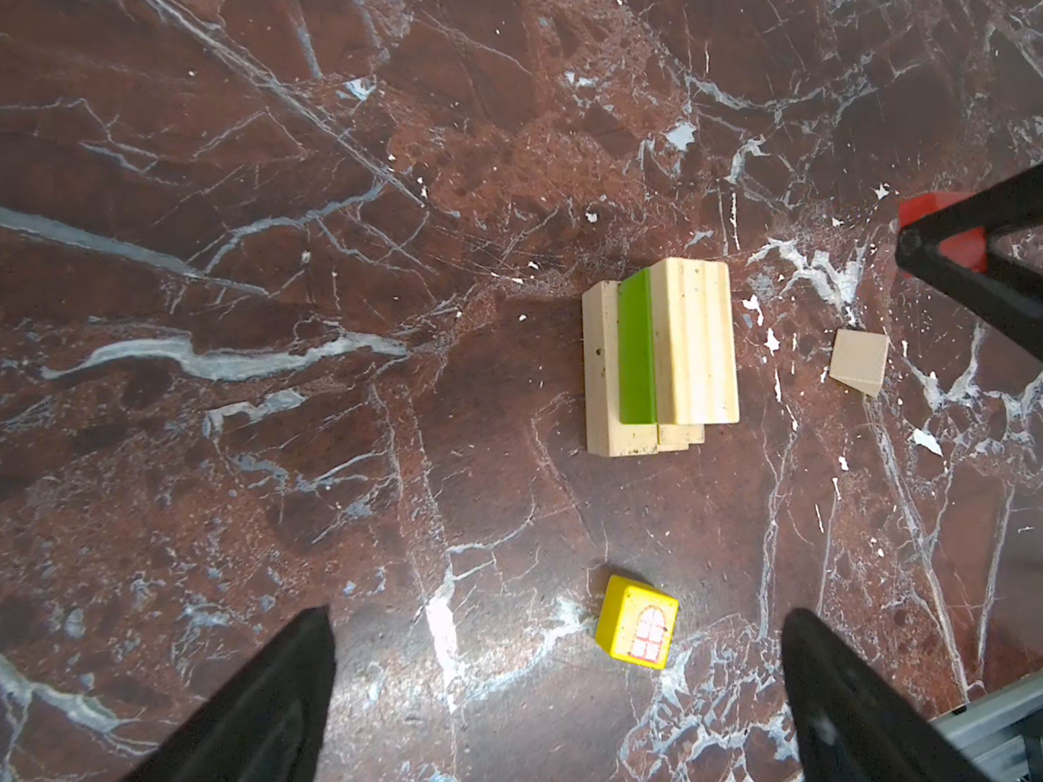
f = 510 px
Someone faces the lens and wants the yellow cube at pixel [636, 622]. Starting from the red cube at pixel [966, 250], which way should they reach, their right or left?
right
If a person described the yellow cube at pixel [636, 622] as being to the left of the red cube at pixel [966, 250] here, did they get it right?
yes
